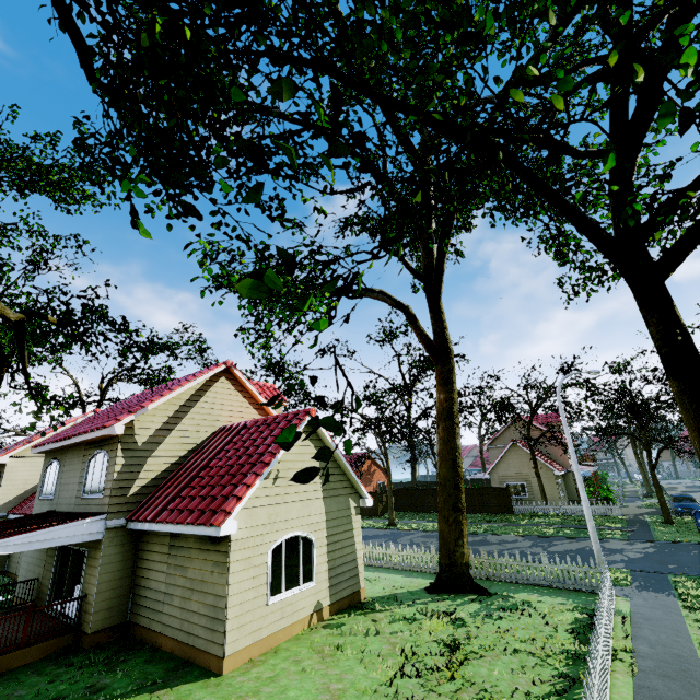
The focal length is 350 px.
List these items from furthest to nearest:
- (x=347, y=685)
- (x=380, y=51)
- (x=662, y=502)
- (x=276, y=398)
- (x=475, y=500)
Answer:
1. (x=475, y=500)
2. (x=662, y=502)
3. (x=380, y=51)
4. (x=347, y=685)
5. (x=276, y=398)

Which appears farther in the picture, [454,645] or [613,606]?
[613,606]

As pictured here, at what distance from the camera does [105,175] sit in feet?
50.9

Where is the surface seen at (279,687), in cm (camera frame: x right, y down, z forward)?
(-155, 743, 771)

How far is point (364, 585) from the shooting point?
13047mm

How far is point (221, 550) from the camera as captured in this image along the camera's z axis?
9.31 meters

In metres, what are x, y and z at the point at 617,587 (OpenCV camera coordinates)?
(9.79, 8.71, 12.81)

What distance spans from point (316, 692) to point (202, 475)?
268 inches

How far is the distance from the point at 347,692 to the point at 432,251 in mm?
16503

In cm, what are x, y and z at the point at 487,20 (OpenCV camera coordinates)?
(107, -257, 272)

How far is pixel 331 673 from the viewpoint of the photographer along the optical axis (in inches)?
320

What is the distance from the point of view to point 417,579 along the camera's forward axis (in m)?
14.9

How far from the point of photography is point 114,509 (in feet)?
37.9

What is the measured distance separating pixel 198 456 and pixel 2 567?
1666 cm

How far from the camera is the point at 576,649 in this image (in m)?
8.68

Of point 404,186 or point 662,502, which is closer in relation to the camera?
point 404,186

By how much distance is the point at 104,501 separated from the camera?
1169 cm

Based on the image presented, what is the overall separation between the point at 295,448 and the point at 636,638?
34.7 ft

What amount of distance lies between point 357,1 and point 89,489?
15913 millimetres

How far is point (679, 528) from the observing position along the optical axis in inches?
867

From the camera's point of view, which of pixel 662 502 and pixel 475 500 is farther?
pixel 475 500

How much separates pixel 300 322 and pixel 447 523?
9.73 metres

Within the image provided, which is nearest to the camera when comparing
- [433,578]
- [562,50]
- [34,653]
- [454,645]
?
[562,50]
